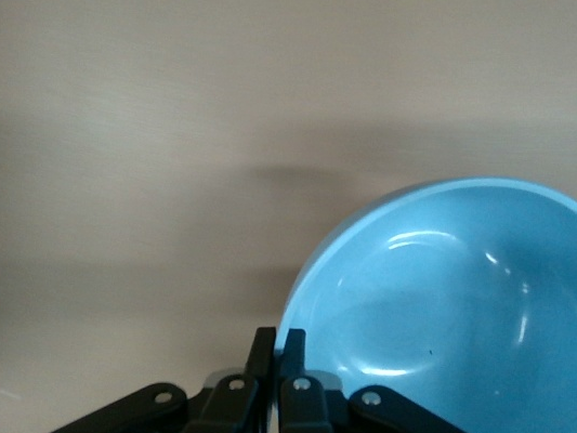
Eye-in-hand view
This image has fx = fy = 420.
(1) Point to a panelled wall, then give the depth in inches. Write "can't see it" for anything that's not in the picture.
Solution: can't see it
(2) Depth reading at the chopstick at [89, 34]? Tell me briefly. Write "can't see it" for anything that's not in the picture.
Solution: can't see it
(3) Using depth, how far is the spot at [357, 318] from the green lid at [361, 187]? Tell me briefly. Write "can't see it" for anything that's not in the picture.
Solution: can't see it
(4) Check whether the blue bowl at [474, 303] lies at a greater depth than the spot at [507, 105]. (Y/N)
Write "can't see it" for anything that's not in the picture.
Solution: N
